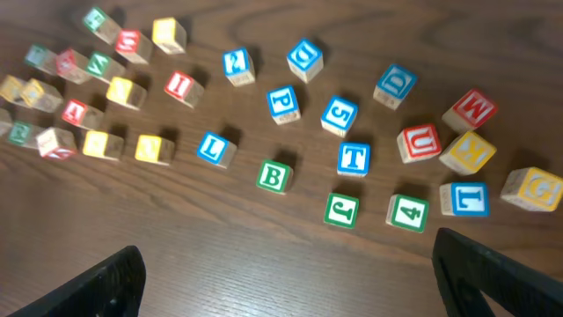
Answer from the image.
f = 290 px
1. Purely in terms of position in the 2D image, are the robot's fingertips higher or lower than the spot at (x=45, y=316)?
higher
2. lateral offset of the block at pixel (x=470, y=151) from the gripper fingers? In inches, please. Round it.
7 right
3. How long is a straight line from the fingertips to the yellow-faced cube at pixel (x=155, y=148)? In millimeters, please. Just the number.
285
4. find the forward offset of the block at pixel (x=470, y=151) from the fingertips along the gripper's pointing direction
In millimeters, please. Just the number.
177
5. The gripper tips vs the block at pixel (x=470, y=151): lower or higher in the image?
lower
